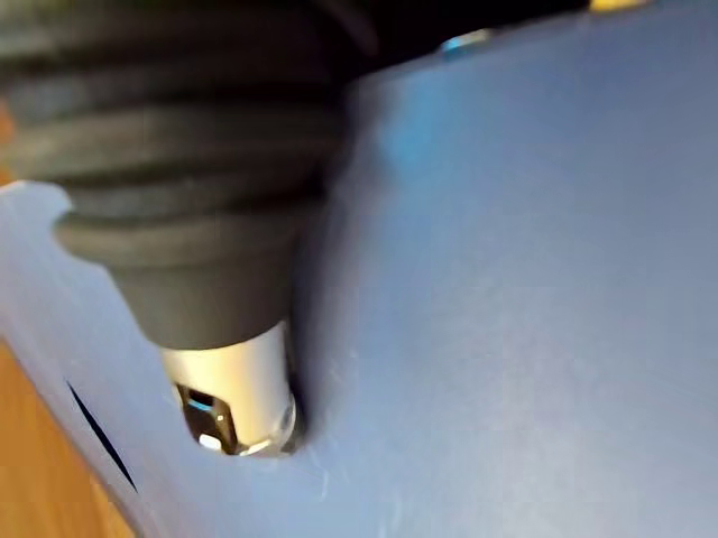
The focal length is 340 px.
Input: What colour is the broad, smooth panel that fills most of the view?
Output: The panel is blue.
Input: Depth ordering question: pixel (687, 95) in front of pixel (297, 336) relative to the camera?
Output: Yep
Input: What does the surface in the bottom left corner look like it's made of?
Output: Orange-brown wood
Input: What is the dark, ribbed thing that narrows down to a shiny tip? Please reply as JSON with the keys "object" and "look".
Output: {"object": "bellows-like sleeve", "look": "dark grey, ribbed and tapering to a silver tip"}
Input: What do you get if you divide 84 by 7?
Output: Twelve
